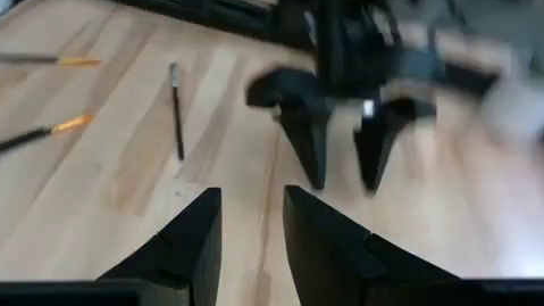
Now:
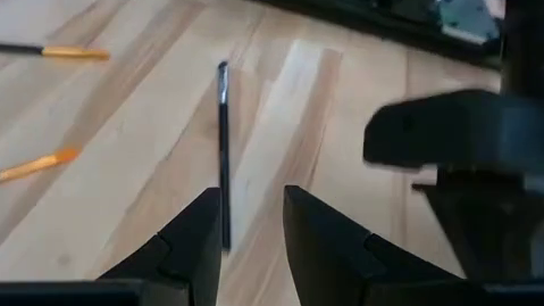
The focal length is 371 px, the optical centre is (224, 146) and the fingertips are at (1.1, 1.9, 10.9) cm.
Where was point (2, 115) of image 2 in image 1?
[43, 99]
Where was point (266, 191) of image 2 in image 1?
[203, 132]
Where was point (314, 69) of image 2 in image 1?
[231, 66]
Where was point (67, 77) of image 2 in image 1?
[76, 76]
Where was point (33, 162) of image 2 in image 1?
[71, 120]
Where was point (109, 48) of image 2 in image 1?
[100, 56]
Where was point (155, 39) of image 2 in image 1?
[128, 49]
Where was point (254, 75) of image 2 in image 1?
[193, 71]
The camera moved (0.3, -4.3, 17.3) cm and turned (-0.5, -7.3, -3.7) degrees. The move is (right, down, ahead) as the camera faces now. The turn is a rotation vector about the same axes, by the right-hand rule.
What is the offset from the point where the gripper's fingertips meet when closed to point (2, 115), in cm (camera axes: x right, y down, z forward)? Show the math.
Same point in image 1: (43, 99)
Lens distortion: small
Without the rotation = (43, 99) rotated by (0.5, 7.3, 3.7) degrees = (101, 89)
Shift in x = 101 - 2 = 99 px
Pixels from centre = 101 - 224 = -123 px
Depth = (focal length · move right - pixels from centre · move ahead) / shift = (371 · 0.3 - (-123) · 17.3) / 99 = (111.3 - (-2127.9)) / 99 = 2239.2 / 99 = 22.6 cm
Right of the camera = (x - centre x) · depth / focal length = (2 - 224) · 22.6 / 371 = -13.5 cm
Down from the camera = (y - centre y) · depth / focal length = (115 - 146) · 22.6 / 371 = -1.9 cm
From the fingertips = (right, down, depth) - fingertips = (-13.5, -1.9, 22.6) - (1.1, 1.9, 10.9) = (-14.6, -3.8, 11.7) cm
Between the fingers? no
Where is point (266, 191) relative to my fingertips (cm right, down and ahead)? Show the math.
Same point in image 1: (203, 132)
Lens distortion: small
Without the rotation = (203, 132) rotated by (0.5, 7.3, 3.7) degrees = (251, 129)
Shift in y = 129 - 191 = -62 px
Pixels from centre = 129 - 146 = -17 px
Depth = (focal length · move down - pixels from centre · move ahead) / shift = (371 · (-4.3) - (-17) · 17.3) / (-62) = (-1595.3 - (-294.1)) / (-62) = -1301.2 / (-62) = 21.0 cm
Right of the camera = (x - centre x) · depth / focal length = (266 - 224) · 21.0 / 371 = 2.4 cm
Down from the camera = (y - centre y) · depth / focal length = (191 - 146) · 21.0 / 371 = 2.5 cm
From the fingertips = (right, down, depth) - fingertips = (2.4, 2.5, 21.0) - (1.1, 1.9, 10.9) = (1.3, 0.6, 10.1) cm
Between the fingers? no
